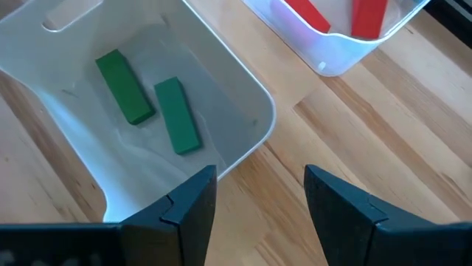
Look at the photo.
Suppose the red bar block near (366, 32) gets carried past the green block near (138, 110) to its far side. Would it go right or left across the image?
left
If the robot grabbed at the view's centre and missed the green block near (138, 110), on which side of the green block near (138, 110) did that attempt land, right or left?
right
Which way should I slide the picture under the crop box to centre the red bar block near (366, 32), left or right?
left
